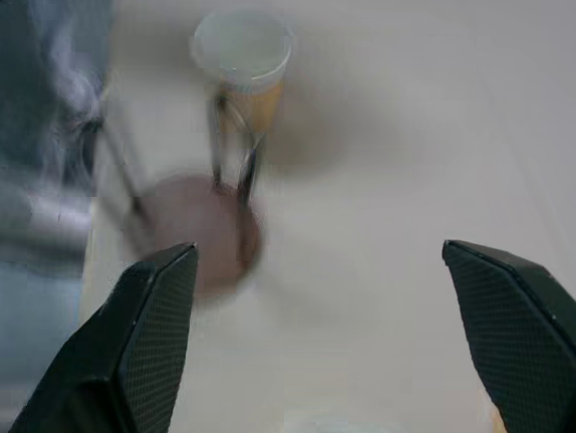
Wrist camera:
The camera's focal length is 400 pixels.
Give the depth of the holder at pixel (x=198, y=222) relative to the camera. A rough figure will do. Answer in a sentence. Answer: The holder at pixel (x=198, y=222) appears at a camera distance of 302 millimetres.
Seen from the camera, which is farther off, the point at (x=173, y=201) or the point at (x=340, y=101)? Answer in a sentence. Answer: Of the point at (x=173, y=201) and the point at (x=340, y=101), the camera is farther from the point at (x=340, y=101).
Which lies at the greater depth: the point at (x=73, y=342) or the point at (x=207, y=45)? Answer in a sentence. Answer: When the point at (x=73, y=342) and the point at (x=207, y=45) are compared by camera distance, the farther is the point at (x=207, y=45).
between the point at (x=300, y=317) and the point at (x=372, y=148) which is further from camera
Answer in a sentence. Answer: As for the point at (x=300, y=317) and the point at (x=372, y=148), the farther away is the point at (x=372, y=148).
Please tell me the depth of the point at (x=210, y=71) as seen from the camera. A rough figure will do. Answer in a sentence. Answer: In this image, the depth of the point at (x=210, y=71) is roughly 270 millimetres.
